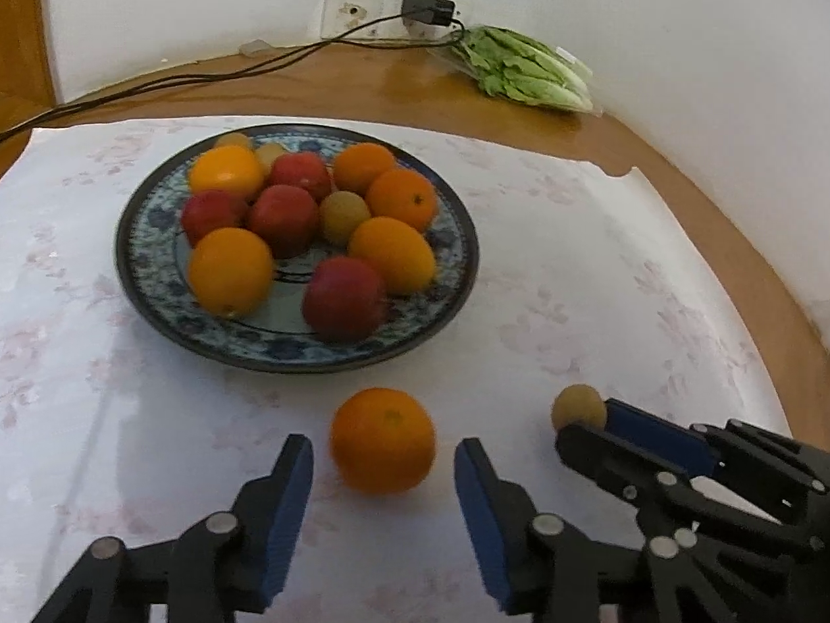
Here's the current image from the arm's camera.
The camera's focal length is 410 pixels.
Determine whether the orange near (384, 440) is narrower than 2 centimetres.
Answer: No
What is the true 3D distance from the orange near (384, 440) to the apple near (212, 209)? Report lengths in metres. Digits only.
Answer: 0.117
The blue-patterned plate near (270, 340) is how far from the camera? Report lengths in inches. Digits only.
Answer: 6.0
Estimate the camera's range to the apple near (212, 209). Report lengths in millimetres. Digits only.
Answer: 153
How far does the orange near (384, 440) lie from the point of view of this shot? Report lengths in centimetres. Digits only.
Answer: 11.6
